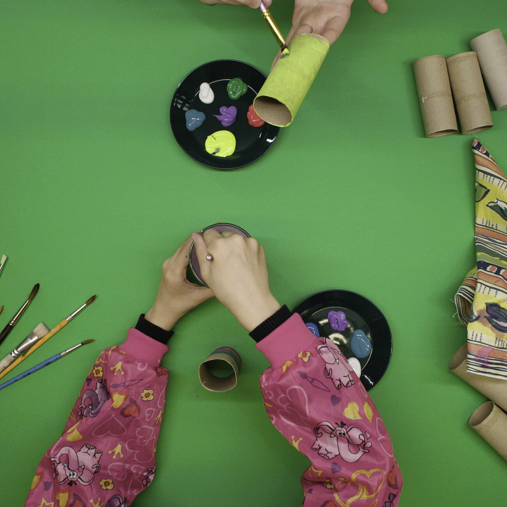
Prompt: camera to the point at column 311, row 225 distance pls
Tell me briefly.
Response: Estimated at 697 mm.

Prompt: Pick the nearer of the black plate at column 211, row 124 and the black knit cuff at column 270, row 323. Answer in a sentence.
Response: The black knit cuff is nearer the lens.

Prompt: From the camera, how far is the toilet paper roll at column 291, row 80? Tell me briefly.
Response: Estimated at 507 mm.

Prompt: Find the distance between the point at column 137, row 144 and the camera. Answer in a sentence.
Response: It's about 711 mm away.

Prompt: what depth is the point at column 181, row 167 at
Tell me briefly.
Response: Somewhere near 706 mm.

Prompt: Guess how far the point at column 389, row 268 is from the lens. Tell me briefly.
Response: Approximately 689 mm.

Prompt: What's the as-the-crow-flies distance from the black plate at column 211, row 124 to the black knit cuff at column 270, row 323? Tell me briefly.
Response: Roughly 297 mm.

